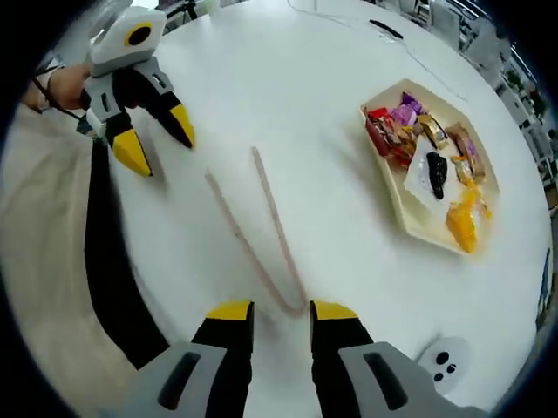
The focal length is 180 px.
camera depth of the white table at (288, 78) (centimeters): 18.8
camera depth of the point at (362, 125) (centimeters): 16.5
camera depth of the point at (173, 320) (centimeters): 14.1
camera depth of the point at (283, 166) (centimeters): 16.2
camera depth of the point at (360, 212) (centimeters): 14.9
camera depth of the point at (438, 190) (centimeters): 11.1
